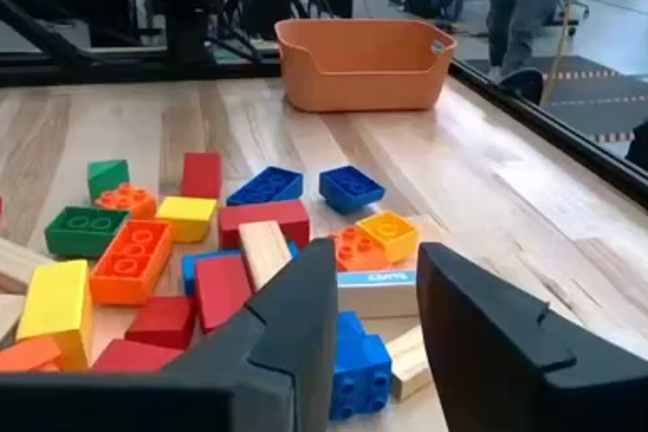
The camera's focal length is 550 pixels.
After turning this image 90 degrees to the left, is the green block at 79,232 in the bottom or top half?
Options: top | bottom
Answer:
bottom
If the green block at 79,232 were knocked straight sideways toward the closer of the photo's left and right edges, which edge would it head for, left or right?
Options: right | left
Answer:
left
